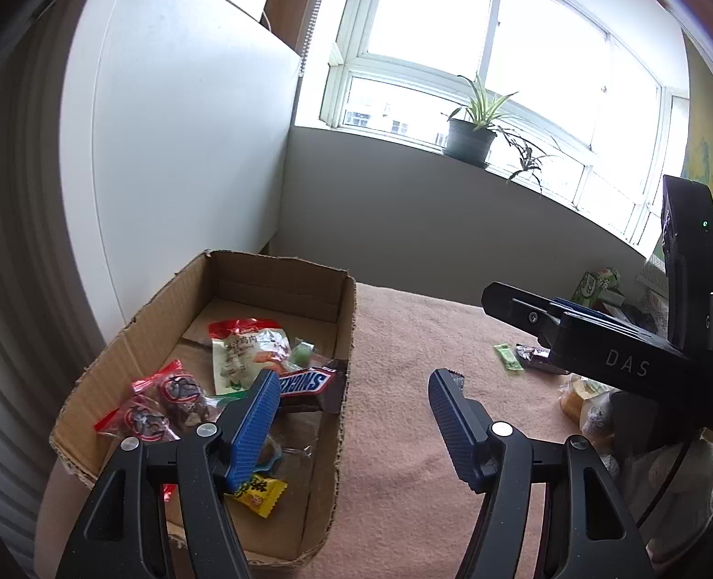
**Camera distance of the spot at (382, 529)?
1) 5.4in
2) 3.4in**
1)

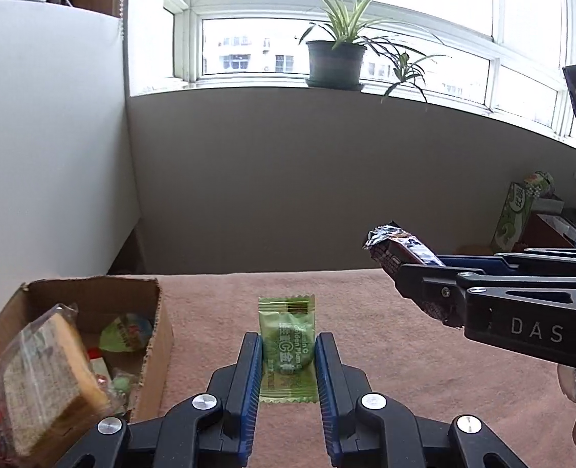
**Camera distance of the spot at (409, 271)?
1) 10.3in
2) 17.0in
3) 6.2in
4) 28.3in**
3)

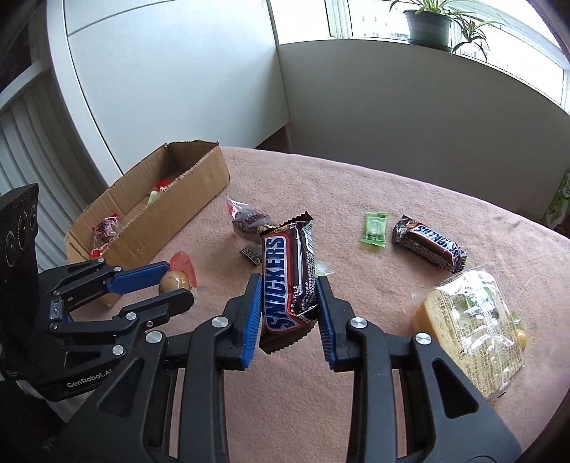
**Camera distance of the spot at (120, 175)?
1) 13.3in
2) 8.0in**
1)

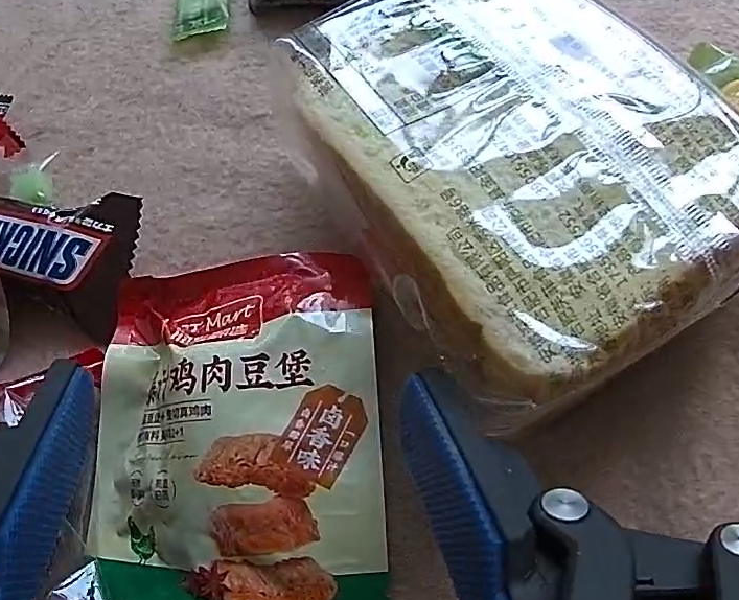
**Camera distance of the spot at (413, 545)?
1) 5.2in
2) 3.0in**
1)

